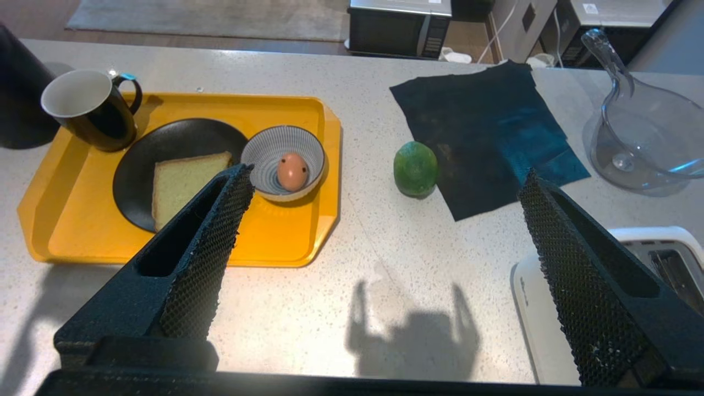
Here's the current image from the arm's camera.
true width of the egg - 5 cm
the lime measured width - 6 cm
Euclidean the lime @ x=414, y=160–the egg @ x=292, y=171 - 17 cm
